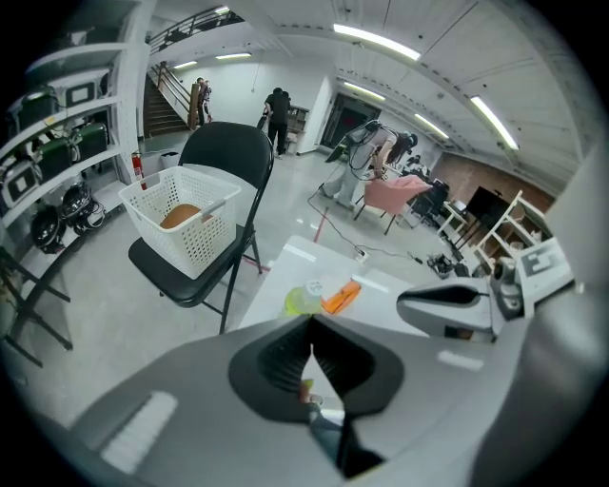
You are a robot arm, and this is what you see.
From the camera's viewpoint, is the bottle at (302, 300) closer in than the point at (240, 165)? yep
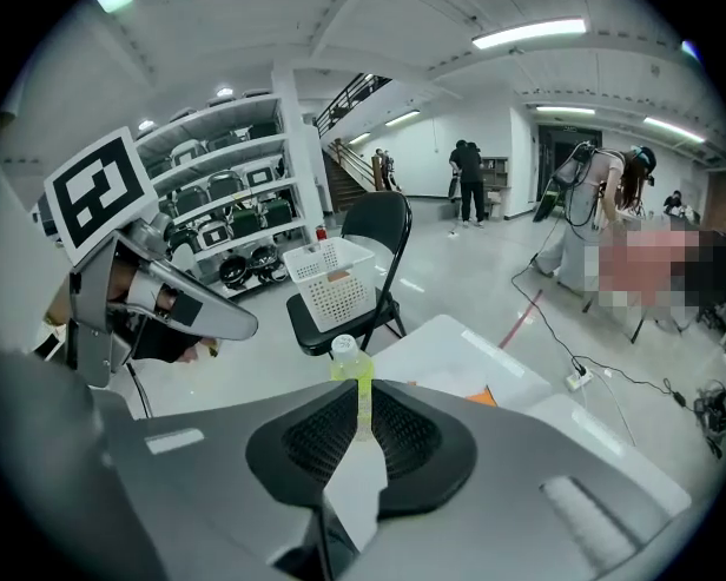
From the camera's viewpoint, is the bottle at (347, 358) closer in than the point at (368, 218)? yep
